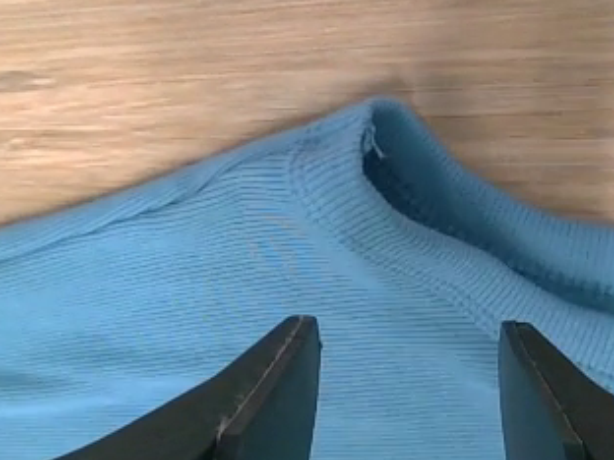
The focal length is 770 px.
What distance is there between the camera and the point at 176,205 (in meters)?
0.21

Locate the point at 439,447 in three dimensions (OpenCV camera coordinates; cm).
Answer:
(3.6, 5.9, 20.6)

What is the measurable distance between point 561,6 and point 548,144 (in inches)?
1.17

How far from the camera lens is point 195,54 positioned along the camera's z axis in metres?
0.20

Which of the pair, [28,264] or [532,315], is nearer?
[532,315]

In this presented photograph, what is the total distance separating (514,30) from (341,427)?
0.12 m

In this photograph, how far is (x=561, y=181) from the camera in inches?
6.58

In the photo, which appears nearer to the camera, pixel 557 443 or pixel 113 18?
pixel 557 443

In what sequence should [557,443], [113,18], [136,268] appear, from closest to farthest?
[557,443]
[113,18]
[136,268]

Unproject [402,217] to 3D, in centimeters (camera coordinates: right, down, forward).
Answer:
(2.2, -0.3, 17.5)

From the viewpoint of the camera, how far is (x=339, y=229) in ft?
0.59

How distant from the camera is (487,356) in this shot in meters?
0.19

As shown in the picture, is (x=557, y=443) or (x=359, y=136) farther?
(x=359, y=136)

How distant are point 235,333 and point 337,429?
4.0cm

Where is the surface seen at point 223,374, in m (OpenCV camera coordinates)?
(-0.011, 0.020, 0.110)

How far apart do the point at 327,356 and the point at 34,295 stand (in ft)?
0.32

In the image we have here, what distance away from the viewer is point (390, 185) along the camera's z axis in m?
0.18

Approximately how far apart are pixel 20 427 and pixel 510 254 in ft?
0.61

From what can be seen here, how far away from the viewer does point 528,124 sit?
166mm

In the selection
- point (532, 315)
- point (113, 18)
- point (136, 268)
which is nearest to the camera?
point (532, 315)

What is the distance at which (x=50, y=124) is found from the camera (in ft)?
0.74

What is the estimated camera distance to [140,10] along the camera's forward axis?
199mm

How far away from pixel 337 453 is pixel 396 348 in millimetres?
41
